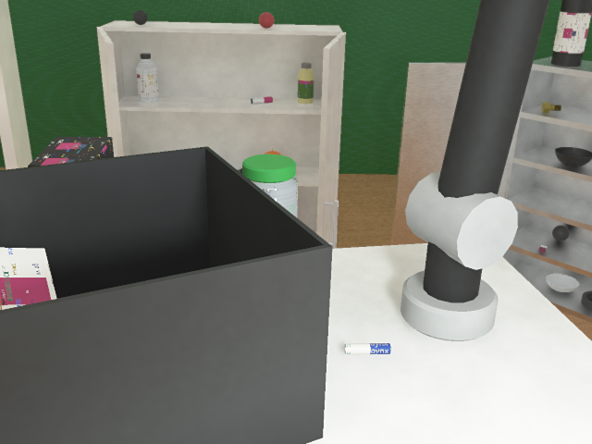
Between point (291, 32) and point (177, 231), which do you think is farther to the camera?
point (291, 32)

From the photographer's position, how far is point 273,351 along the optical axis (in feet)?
1.45

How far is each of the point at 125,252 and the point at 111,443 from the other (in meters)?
0.26

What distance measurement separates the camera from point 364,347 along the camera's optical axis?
602 millimetres

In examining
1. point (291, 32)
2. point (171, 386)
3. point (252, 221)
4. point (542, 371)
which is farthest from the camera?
point (291, 32)

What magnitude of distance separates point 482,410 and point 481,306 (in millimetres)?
121

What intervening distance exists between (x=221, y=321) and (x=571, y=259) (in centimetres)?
192.1

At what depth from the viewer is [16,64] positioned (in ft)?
5.99

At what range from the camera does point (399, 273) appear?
0.76 metres

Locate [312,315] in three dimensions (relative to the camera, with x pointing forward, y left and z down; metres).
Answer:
(0.446, -0.012, 0.067)

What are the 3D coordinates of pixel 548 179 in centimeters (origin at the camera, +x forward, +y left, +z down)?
(221.9, -90.1, -15.0)

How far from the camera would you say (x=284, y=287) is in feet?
1.40

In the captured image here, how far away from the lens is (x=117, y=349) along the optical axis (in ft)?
1.26

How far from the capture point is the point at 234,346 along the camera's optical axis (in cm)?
42.5

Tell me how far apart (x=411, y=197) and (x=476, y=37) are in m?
0.17

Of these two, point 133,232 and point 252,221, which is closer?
point 252,221

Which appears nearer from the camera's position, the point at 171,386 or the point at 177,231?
the point at 171,386

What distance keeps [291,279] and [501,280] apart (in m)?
0.41

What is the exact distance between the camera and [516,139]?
2047 mm

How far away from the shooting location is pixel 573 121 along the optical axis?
1906 millimetres

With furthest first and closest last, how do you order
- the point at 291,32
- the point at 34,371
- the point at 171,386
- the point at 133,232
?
the point at 291,32, the point at 133,232, the point at 171,386, the point at 34,371

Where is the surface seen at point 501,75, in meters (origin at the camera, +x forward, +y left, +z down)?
(0.550, -0.182, -0.129)

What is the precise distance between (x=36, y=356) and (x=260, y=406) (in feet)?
0.55
